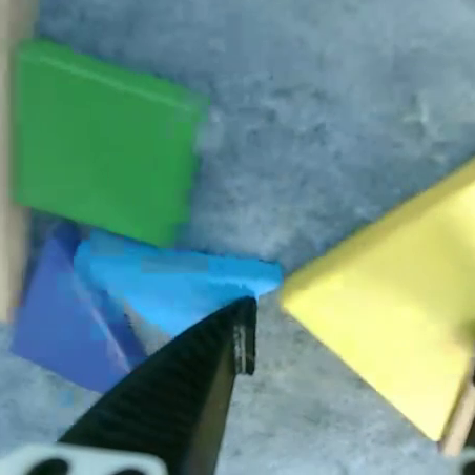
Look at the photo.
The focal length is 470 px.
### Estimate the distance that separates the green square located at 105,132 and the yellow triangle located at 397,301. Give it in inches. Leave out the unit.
3

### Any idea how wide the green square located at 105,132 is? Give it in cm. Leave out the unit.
4

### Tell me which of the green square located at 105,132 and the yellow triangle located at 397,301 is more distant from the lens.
yellow triangle

